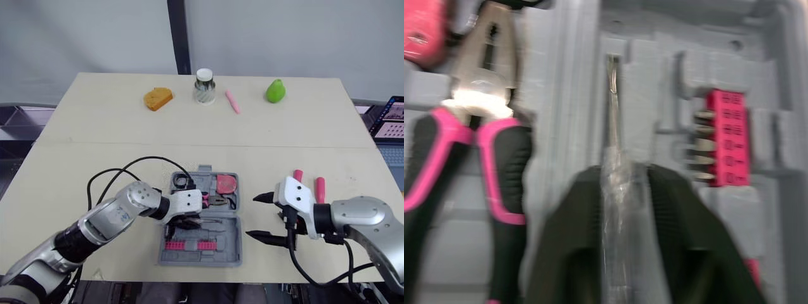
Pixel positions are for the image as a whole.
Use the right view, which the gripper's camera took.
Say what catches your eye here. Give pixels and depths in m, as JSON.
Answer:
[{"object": "tape measure", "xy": [423, 32], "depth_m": 0.109}, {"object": "pliers", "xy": [480, 95], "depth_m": 0.107}, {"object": "bit holder", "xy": [726, 139], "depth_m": 0.117}]

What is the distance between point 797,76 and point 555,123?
126mm

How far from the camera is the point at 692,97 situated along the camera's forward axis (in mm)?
121

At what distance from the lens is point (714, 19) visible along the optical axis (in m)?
0.13

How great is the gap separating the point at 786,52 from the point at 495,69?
0.15 m

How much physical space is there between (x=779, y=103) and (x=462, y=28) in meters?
0.16

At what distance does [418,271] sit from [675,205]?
0.10 meters

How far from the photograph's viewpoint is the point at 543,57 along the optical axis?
114 millimetres

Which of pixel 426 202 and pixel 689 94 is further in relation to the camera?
pixel 689 94

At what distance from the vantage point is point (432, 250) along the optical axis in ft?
0.34

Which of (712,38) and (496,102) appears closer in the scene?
(496,102)

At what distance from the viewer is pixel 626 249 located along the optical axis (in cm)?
9.7

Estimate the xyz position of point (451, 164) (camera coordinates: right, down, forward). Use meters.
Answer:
(-0.064, 0.005, 0.102)

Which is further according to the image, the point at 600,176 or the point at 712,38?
the point at 712,38

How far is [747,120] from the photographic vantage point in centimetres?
12.2

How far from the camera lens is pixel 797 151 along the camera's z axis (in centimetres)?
12.0

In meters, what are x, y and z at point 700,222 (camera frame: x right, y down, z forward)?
(0.026, 0.019, 0.067)

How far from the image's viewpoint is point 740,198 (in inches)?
4.37
